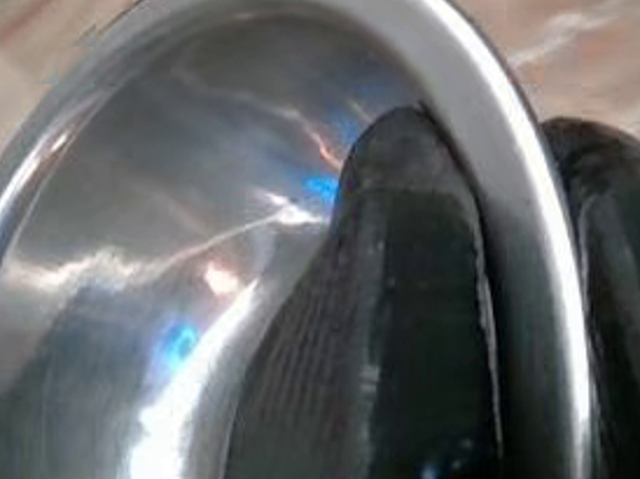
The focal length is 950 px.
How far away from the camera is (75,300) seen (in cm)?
15.8

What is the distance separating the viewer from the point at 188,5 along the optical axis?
0.432 feet

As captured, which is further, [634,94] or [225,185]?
[634,94]

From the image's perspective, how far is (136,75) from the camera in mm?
145

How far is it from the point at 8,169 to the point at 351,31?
0.255ft

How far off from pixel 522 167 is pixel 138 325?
97mm

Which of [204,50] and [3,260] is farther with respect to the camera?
[3,260]

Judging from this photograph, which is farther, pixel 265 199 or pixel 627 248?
pixel 265 199

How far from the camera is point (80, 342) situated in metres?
0.158

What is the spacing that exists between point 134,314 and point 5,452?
3.0 centimetres

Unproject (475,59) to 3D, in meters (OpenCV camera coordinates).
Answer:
(0.014, -0.017, 0.085)

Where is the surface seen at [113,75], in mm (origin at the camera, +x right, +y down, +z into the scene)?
(-32, -26, 146)

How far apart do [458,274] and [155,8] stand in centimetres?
8.8

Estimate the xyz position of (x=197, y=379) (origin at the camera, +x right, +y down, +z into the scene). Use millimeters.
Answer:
(-20, 23, 159)

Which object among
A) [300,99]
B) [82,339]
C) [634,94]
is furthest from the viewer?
[634,94]

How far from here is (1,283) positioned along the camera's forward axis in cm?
15.9

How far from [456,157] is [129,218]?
0.281ft

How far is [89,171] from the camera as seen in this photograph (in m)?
0.155

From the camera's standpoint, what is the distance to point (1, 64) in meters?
0.674

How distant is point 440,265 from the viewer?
65 mm

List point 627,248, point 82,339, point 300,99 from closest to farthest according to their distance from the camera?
point 627,248
point 300,99
point 82,339

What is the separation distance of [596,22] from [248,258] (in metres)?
0.261

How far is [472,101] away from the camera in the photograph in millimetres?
83
